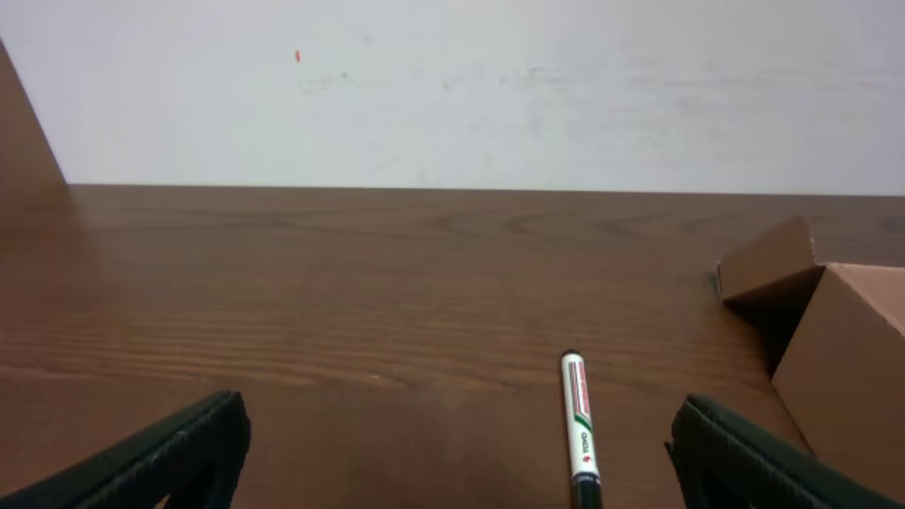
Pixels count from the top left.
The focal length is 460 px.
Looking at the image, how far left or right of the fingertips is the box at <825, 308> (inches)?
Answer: 8.6 inches right
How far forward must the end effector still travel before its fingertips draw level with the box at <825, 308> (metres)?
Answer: 0.157 metres
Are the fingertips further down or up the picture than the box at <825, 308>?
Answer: down
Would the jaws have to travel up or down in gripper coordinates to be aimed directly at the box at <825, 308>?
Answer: down
